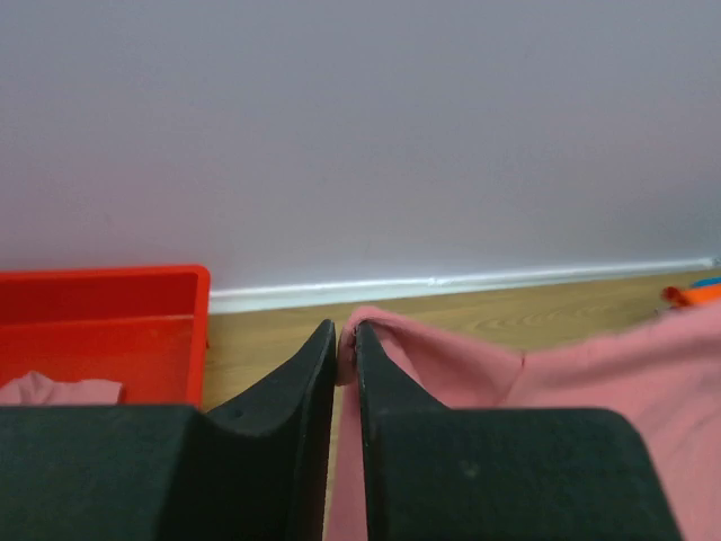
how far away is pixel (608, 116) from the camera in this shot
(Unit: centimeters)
51.3 cm
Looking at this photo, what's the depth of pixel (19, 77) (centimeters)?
37.8 cm
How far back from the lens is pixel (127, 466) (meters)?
0.032 m
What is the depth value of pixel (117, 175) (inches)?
18.0 in
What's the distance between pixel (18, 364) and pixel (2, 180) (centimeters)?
21.0 cm
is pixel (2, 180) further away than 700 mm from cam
nope
